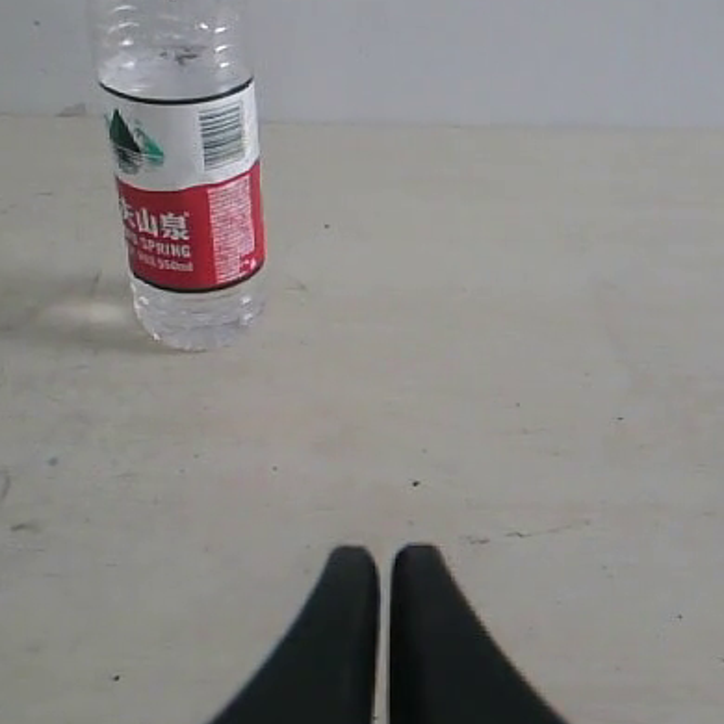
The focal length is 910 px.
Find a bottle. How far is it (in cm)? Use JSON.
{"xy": [168, 13], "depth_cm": 36.0}
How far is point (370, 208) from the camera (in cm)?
56.1
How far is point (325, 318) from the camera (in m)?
0.47
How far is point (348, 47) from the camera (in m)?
0.63
